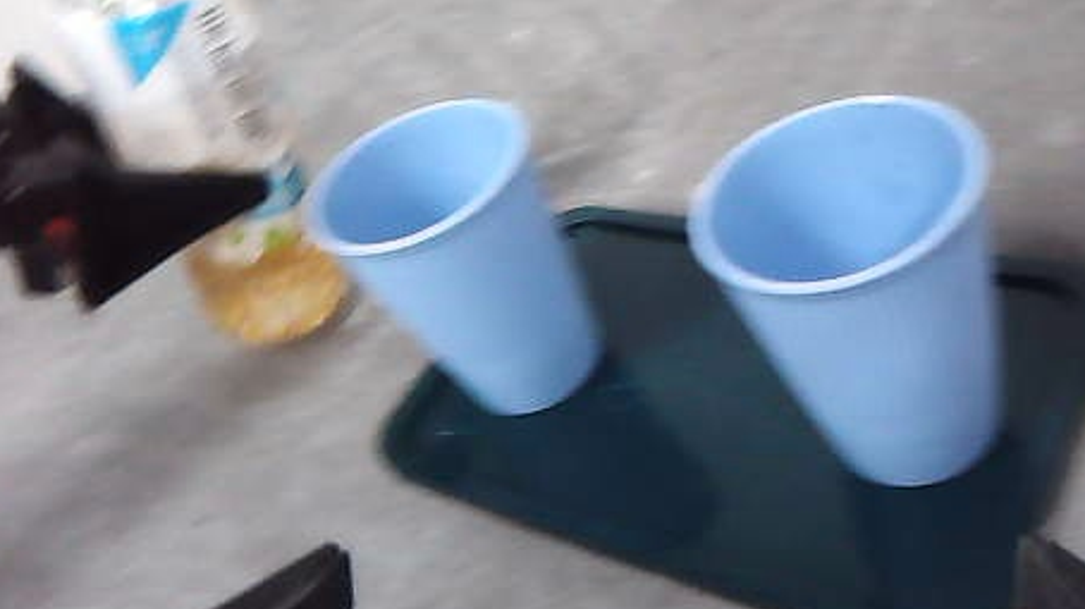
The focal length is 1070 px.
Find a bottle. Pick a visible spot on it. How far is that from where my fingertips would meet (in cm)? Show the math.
Where the fingertips would meet: at (692, 575), depth: about 12.3 cm
Bottle: at (156, 34), depth: about 40.1 cm
Ahead = object depth - fingertip depth = 40.1 - 12.3 = 27.8 cm
Right of the fingertips: about -19.6 cm
Down from the fingertips: about -13.4 cm
Distance = sqrt(ahead^2 + right^2 + down^2) = sqrt(27.8^2 + (-19.6)^2 + (-13.4)^2) = 36.6 cm
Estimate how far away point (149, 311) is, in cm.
58.6
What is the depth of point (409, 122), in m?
0.41
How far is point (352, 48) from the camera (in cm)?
73.3
